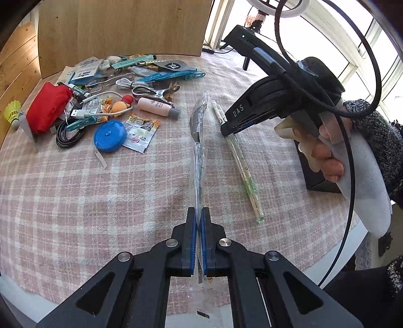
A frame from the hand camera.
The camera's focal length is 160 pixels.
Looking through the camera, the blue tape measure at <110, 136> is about 181 millimeters away.
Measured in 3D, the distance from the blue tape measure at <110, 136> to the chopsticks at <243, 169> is 192 millimeters.
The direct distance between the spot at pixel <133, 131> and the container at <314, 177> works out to 306 millimeters.
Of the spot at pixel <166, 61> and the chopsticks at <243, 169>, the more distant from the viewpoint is the spot at pixel <166, 61>.
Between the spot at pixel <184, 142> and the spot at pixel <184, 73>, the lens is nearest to the spot at pixel <184, 142>.
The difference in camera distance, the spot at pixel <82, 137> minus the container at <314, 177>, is -31 millimeters.
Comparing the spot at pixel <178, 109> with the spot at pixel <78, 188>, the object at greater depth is the spot at pixel <178, 109>.
